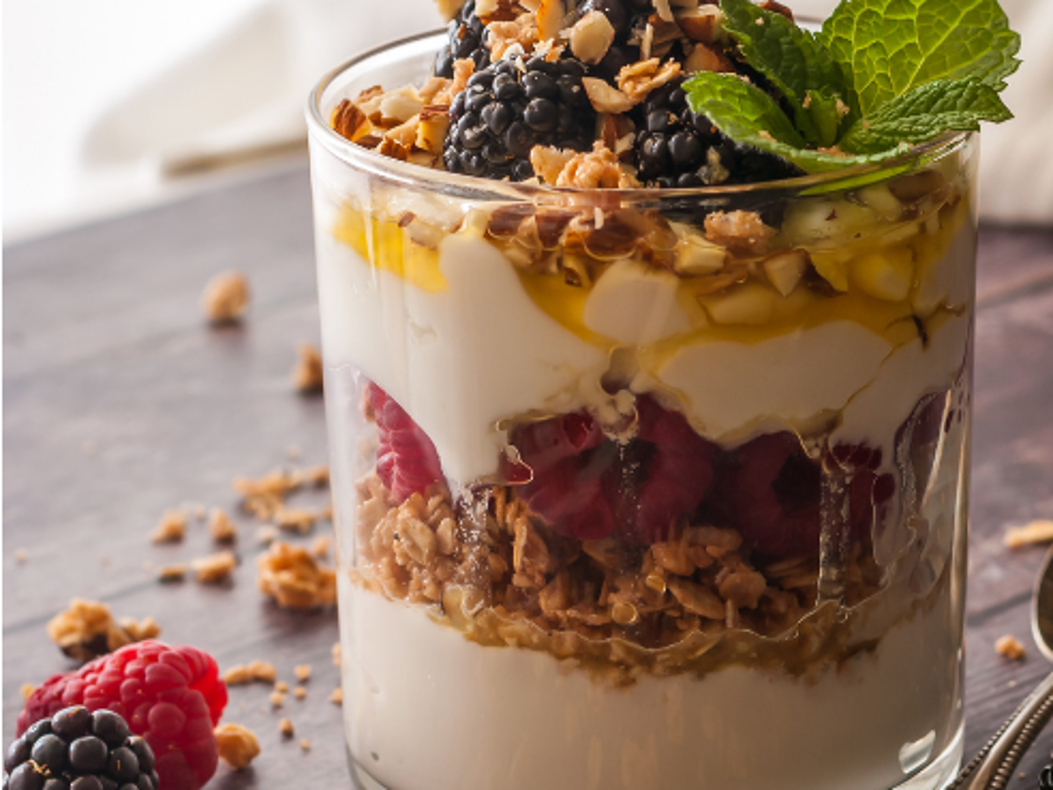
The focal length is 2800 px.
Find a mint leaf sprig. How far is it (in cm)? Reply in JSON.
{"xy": [861, 76], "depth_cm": 31.9}
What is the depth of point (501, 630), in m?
0.316
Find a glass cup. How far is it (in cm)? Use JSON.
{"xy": [643, 504], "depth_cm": 30.3}
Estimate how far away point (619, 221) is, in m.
0.295
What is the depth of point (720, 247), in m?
0.294
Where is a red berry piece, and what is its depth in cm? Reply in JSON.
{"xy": [148, 707], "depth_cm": 34.5}
